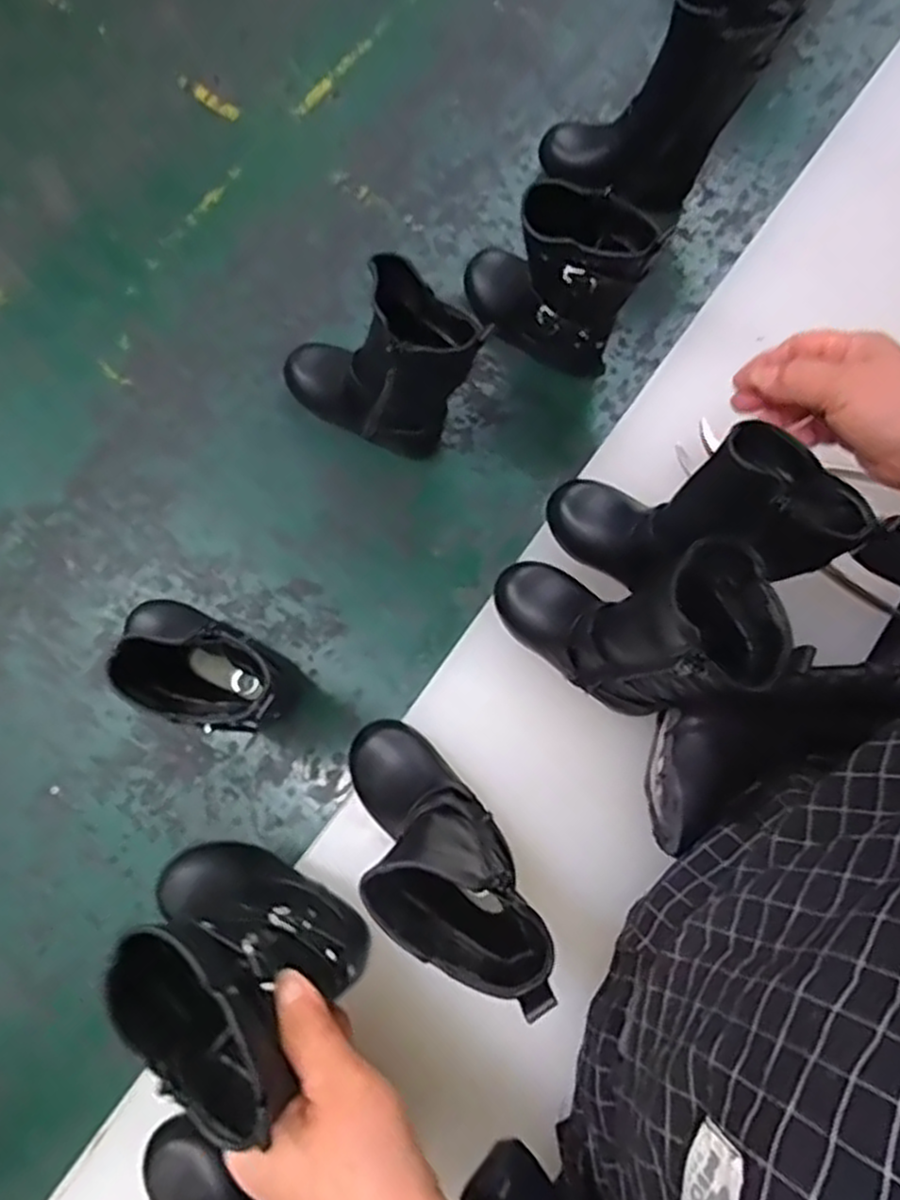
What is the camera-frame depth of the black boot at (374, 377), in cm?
54.7
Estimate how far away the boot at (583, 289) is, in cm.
57.1
